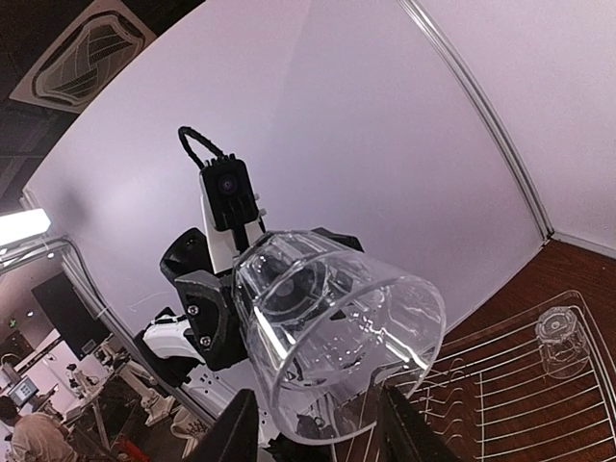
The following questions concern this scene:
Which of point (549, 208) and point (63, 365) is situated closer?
point (549, 208)

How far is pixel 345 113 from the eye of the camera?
64.5cm

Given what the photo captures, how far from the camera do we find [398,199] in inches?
26.80

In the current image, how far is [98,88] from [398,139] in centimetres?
247.8

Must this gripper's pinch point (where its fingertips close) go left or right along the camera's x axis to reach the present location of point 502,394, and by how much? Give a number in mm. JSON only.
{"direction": "right", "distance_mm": 315}

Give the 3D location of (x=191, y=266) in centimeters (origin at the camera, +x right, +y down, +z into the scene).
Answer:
(-11.5, 3.5, 29.3)

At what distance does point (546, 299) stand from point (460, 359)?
21.8cm

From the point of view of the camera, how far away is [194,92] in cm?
61.4

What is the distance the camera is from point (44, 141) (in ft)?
7.09

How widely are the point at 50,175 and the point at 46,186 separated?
29mm

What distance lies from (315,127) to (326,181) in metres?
0.11

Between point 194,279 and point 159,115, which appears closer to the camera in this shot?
point 194,279

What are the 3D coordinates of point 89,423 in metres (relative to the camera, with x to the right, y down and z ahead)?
(-2.400, 2.084, 2.498)

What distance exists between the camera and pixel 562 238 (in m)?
0.64

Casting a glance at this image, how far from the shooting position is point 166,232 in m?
0.66

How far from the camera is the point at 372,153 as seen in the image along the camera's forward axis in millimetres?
662

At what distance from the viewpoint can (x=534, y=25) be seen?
0.37 m

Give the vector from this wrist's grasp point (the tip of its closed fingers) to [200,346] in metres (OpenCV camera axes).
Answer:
(-0.073, 0.021, 0.100)

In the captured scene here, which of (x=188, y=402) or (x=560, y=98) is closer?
(x=560, y=98)

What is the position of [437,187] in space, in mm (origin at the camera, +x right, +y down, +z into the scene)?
(276, -92, 683)

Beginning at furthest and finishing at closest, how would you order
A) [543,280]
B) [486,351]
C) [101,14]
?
[101,14], [543,280], [486,351]

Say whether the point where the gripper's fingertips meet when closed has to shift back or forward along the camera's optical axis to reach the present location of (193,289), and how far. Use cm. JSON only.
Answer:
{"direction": "forward", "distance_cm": 9.5}

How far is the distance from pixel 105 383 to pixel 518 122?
4.25 m

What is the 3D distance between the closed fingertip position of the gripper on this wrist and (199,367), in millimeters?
504

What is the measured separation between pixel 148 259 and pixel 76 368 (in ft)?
12.12

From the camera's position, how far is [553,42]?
0.36m

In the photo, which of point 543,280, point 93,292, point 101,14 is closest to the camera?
point 543,280
